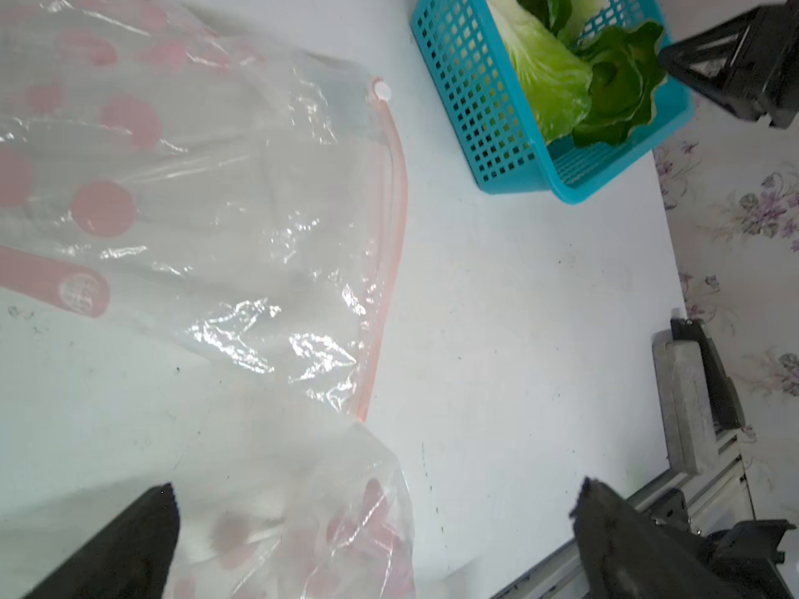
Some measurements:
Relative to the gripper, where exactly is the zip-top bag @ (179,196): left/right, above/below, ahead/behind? left 138 mm, up 2 mm, forward 216 mm
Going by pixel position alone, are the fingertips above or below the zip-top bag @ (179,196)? below
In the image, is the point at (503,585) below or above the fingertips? below
